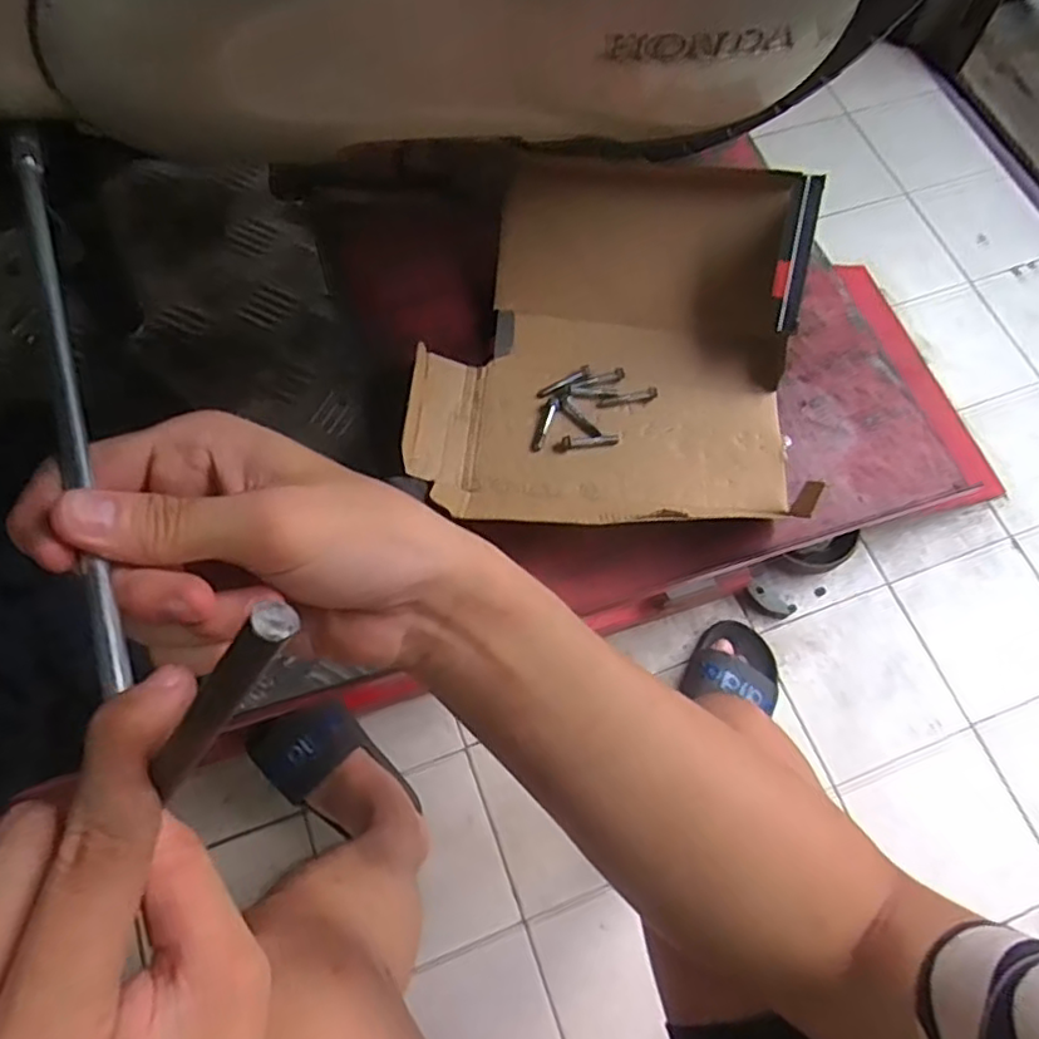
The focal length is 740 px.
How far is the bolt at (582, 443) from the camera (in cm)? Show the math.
Endpoints: (553, 447), (619, 438)
Actual size: about 4.8 cm
Apparent size = sqrt((619 - 553)^2 + (447 - 438)^2) = 67 px
Distance from the camera = focal length * actual size / apparent size = 740 * 4.8 / 67 = 53.0 cm
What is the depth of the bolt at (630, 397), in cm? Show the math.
Endpoints: (597, 406), (658, 393)
Actual size: about 4.6 cm
Apparent size = sqrt((658 - 597)^2 + (406 - 393)^2) = 62 px
Distance from the camera = focal length * actual size / apparent size = 740 * 4.6 / 62 = 54.9 cm
